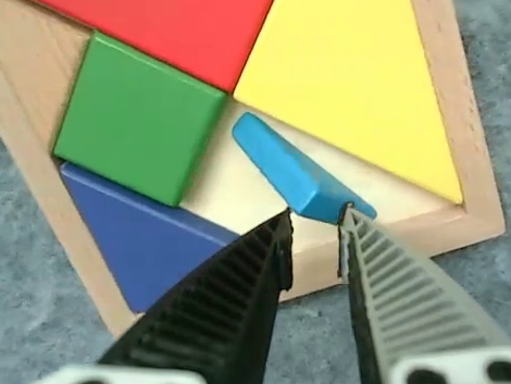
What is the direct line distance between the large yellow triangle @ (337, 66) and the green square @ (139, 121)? around 0.053 metres
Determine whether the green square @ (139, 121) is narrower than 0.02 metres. no
